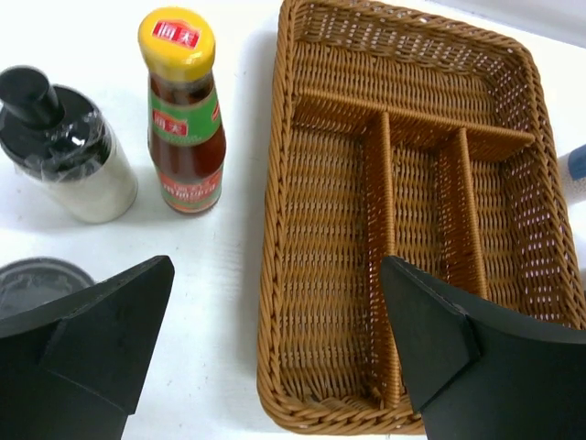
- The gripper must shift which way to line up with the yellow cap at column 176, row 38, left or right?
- For the yellow cap at column 176, row 38, it's left.
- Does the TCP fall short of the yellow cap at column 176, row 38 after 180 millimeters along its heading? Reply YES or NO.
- NO
